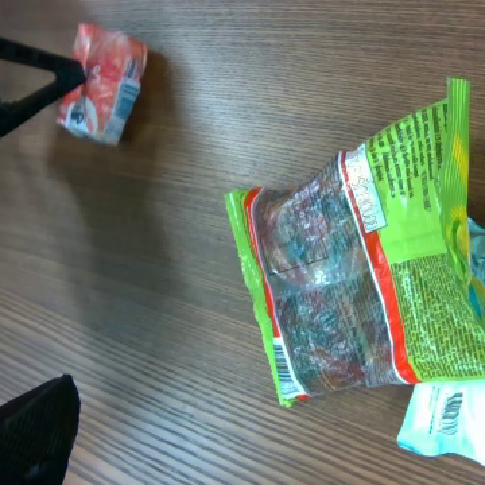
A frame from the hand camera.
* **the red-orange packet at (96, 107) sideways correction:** Left: 13.6 cm
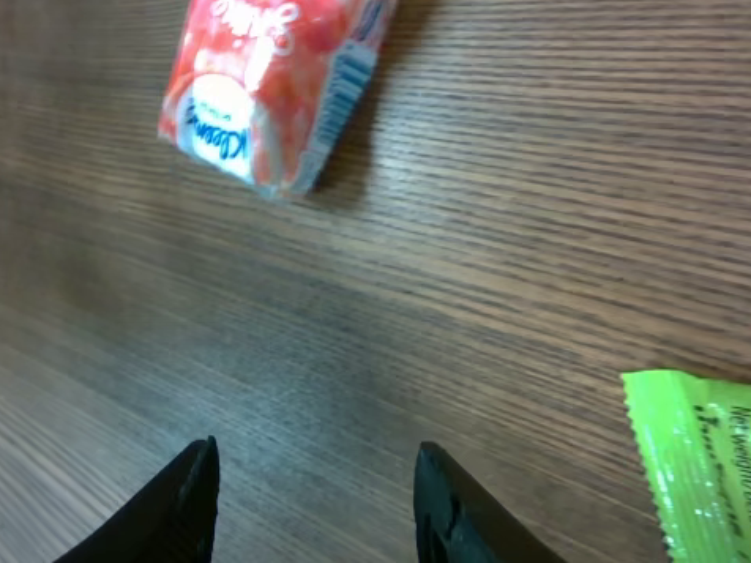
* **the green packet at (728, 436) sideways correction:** Right: 8.4 cm
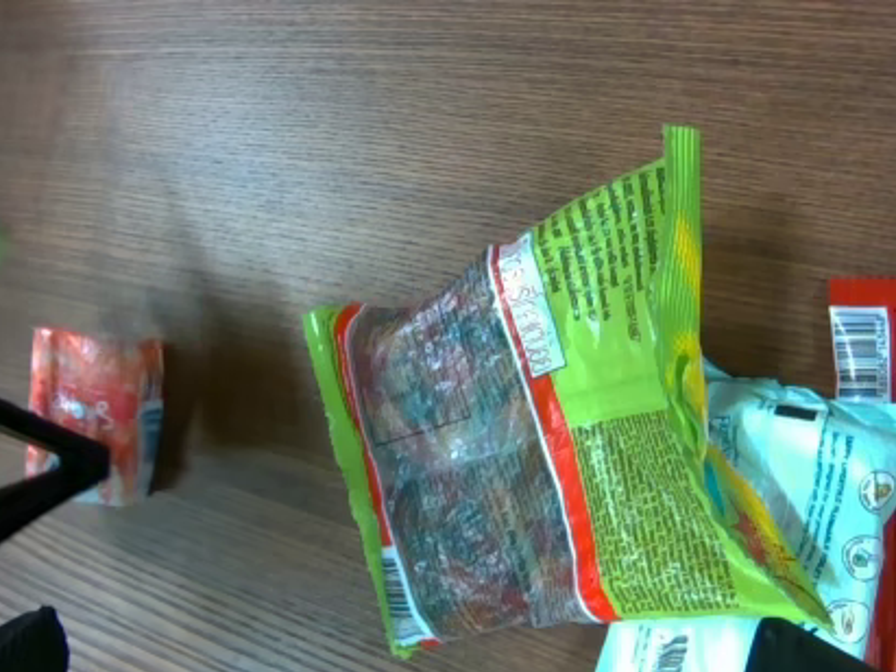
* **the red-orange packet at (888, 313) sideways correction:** Right: 15.0 cm
